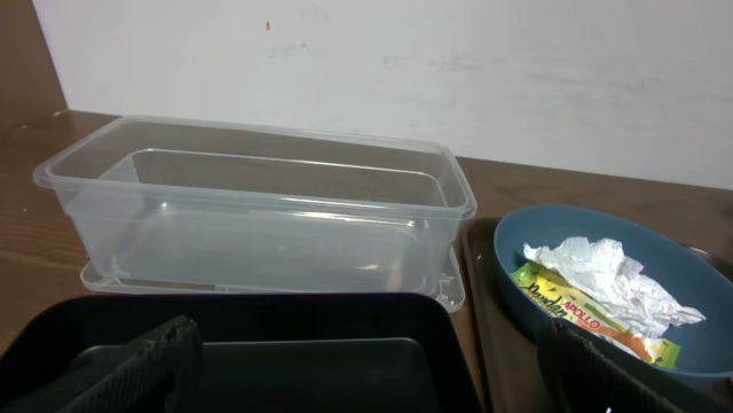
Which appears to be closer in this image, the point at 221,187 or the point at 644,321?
the point at 644,321

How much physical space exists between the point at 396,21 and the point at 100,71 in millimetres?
468

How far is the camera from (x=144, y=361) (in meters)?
0.07

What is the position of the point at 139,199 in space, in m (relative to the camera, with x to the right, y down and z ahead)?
(-0.162, -0.006, 0.259)

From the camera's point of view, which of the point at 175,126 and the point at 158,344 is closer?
the point at 158,344

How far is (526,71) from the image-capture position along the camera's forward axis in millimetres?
531

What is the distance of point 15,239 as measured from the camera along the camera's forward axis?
0.34 m

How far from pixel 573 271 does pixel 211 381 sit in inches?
12.13

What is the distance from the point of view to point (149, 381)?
7.4 centimetres

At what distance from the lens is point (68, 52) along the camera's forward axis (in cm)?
56.8

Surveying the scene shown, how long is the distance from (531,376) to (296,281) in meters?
0.20

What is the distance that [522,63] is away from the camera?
52.6cm

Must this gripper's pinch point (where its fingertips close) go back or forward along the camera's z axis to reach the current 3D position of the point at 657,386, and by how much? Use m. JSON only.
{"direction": "back", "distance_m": 0.034}

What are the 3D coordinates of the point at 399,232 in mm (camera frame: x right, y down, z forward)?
(23, 19, 285)

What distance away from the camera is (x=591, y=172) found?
0.60 m

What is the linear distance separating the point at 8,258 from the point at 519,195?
0.56 m

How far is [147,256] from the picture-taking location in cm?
29.6

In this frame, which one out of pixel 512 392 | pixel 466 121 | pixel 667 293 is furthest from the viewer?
pixel 466 121

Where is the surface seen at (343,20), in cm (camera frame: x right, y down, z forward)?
(-3.7, -26.0, 51.5)

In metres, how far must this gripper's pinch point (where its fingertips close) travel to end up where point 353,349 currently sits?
0.20

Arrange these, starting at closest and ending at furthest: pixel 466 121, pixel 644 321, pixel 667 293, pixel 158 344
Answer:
pixel 158 344 → pixel 644 321 → pixel 667 293 → pixel 466 121

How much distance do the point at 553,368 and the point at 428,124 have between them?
0.52 m

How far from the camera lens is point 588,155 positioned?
58.8 cm

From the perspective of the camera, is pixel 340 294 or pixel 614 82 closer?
pixel 340 294

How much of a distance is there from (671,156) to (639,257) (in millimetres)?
325

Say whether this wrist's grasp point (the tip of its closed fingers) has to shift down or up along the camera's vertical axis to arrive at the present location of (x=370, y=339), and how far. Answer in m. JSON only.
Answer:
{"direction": "down", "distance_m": 0.068}

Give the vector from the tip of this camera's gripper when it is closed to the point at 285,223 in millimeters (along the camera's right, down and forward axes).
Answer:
(-61, -22, 182)
